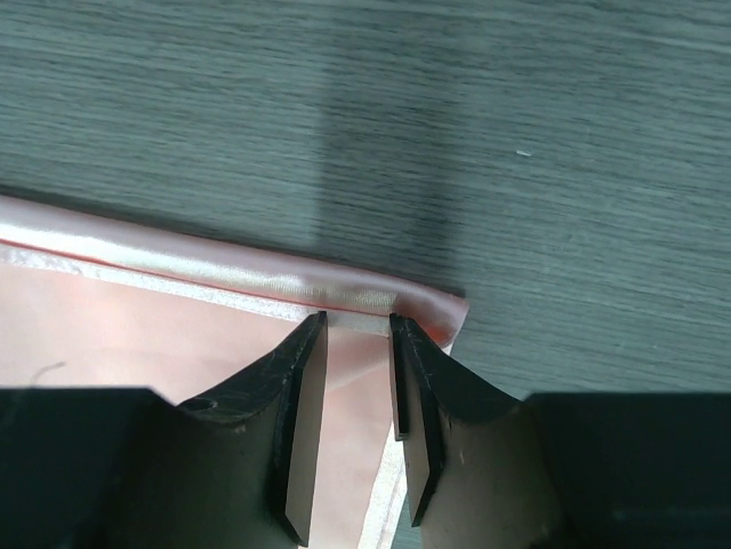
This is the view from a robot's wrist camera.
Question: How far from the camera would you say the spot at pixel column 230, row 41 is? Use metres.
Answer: 0.128

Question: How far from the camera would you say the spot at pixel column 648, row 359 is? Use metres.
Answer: 0.147

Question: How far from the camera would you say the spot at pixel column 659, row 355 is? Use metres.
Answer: 0.146

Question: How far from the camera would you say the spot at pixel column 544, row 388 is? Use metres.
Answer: 0.158

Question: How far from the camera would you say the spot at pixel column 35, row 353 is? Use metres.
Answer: 0.185

